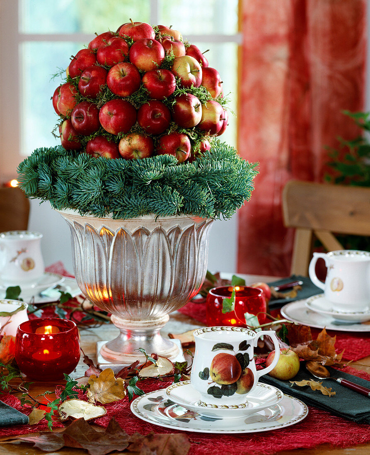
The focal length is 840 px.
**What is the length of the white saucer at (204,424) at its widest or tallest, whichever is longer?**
21.1 centimetres end to end.

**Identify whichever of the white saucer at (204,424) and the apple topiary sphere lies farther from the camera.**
The apple topiary sphere is the farther one.

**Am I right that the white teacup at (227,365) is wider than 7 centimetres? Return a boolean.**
true

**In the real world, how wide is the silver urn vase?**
I'd estimate 21.0 centimetres.

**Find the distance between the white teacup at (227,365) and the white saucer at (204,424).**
It's about 7.7 centimetres.

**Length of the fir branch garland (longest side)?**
I'd say 32.6 centimetres.

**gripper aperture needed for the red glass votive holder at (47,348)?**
9.1 centimetres, roughly.

